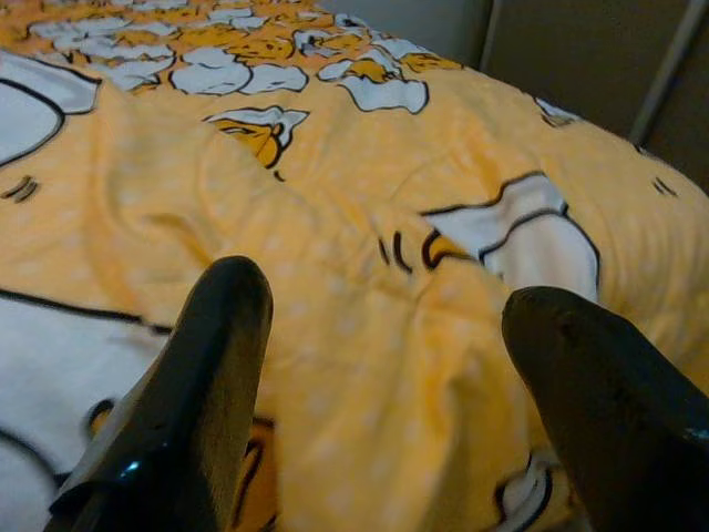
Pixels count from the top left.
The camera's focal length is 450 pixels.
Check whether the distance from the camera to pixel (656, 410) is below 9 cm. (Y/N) Y
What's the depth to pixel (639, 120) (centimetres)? 104.1 cm
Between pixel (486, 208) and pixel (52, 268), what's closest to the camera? pixel (52, 268)
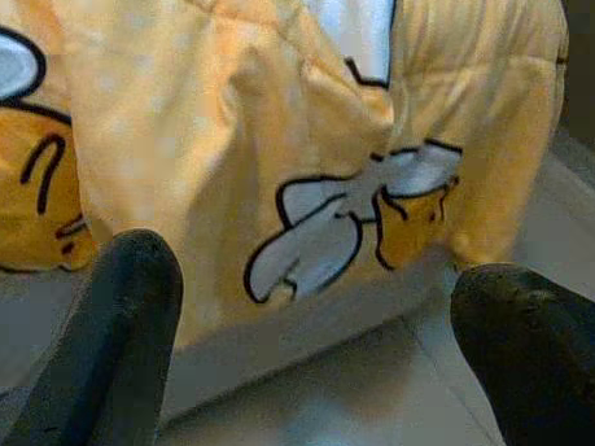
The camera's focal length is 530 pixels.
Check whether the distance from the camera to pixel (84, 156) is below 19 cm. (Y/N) N
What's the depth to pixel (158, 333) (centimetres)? 8.5 cm
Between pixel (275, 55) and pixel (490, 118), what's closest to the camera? pixel (275, 55)
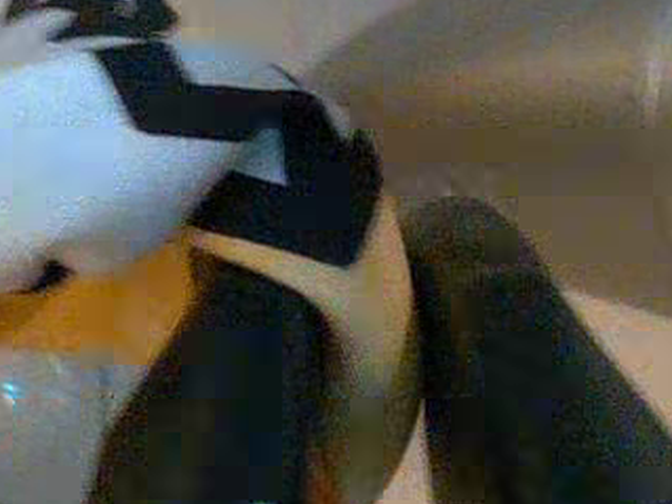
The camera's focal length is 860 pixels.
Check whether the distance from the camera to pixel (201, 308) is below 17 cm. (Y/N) Y
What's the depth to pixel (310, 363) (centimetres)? 7.1 cm
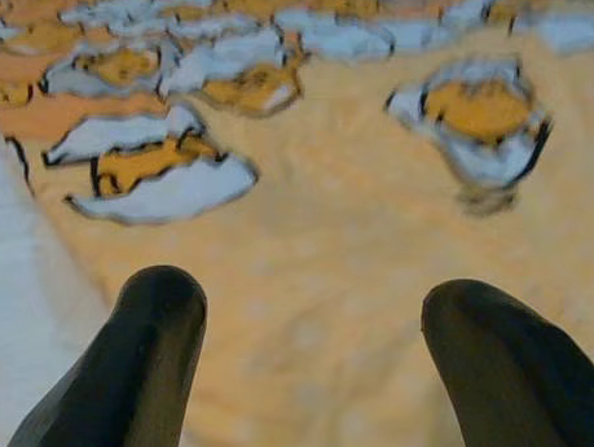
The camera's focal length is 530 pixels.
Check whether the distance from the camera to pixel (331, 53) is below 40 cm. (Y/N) N
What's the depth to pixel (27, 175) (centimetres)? 40.4 cm
